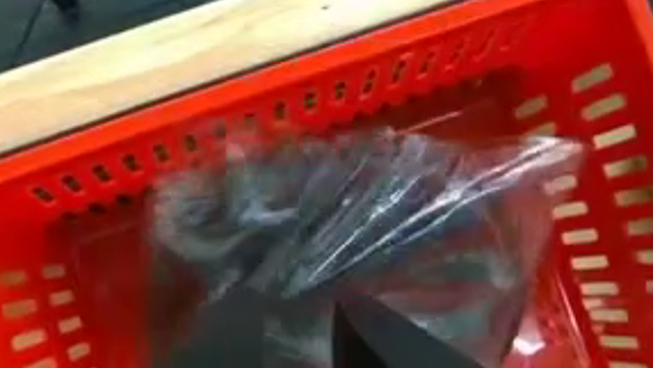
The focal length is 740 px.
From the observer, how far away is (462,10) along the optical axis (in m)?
0.154

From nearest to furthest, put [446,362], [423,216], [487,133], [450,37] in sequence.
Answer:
[446,362], [450,37], [423,216], [487,133]

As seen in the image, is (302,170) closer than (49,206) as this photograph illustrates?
No

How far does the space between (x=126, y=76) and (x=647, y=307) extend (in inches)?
5.57

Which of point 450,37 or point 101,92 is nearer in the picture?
point 450,37

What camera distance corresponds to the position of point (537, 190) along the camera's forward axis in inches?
7.23

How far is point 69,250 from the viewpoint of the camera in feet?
0.598

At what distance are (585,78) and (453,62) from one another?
3.0 centimetres

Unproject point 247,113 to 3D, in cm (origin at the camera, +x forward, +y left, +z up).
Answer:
(15.6, 1.7, 1.5)

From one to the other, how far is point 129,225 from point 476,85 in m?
0.097

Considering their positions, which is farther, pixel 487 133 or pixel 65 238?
pixel 487 133

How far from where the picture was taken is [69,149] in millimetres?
143

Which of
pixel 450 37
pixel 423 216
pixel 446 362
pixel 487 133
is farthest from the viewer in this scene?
pixel 487 133

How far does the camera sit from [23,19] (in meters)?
0.537

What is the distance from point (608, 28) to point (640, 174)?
32mm

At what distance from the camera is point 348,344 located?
3.68 inches

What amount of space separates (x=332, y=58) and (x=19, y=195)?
2.76 inches

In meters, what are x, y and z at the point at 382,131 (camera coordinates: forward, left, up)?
(0.188, -0.013, 0.013)

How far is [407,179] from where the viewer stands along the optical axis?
0.599ft

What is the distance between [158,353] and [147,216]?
35 millimetres

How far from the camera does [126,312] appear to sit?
18.7cm

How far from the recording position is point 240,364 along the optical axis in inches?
3.08

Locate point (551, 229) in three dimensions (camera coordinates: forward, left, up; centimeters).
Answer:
(19.2, -5.5, -1.1)
